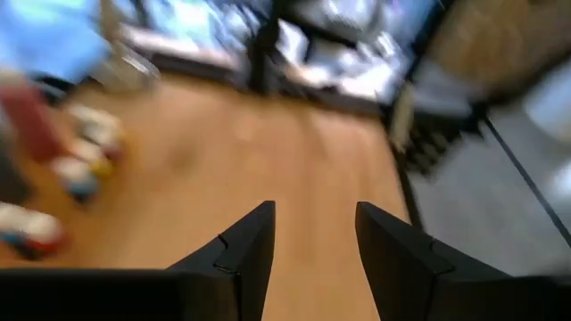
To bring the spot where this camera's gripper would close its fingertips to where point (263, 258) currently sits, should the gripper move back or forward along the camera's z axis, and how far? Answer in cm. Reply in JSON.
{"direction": "back", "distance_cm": 2.7}

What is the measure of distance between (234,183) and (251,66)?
323mm

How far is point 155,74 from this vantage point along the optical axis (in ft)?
2.184

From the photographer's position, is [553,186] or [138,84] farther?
[553,186]

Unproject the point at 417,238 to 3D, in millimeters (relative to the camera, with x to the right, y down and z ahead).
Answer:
(34, 20, 75)

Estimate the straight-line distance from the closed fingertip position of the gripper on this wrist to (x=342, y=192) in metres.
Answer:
0.483

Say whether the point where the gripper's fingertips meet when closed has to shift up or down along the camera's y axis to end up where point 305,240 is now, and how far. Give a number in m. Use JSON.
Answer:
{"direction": "down", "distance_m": 0.111}

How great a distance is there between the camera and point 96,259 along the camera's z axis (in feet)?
1.309

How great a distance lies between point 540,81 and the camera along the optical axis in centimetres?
71.9

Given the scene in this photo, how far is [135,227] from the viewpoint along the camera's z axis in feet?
1.451

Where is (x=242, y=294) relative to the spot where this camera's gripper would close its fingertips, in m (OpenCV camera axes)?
(-0.020, 0.009, -0.049)

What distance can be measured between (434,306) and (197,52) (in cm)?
87.1

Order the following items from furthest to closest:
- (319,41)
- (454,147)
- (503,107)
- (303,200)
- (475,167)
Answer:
(475,167)
(319,41)
(454,147)
(503,107)
(303,200)

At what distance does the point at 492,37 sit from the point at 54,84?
3833mm

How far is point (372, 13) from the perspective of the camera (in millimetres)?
1080

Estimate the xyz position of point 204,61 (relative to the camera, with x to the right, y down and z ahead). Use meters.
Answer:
(-0.227, -0.279, 0.785)

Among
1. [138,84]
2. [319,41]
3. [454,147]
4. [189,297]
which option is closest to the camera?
[189,297]

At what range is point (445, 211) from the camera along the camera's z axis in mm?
1781

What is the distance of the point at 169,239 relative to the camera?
44.1cm

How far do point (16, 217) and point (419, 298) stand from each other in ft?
1.371

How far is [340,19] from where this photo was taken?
1019mm

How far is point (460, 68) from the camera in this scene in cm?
332.0

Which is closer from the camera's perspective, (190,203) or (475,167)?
(190,203)

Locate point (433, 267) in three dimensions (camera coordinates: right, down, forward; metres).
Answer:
(0.031, 0.022, 0.060)

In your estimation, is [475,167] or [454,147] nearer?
[454,147]

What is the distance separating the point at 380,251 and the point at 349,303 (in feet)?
1.311

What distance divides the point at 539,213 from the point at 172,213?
2434 mm
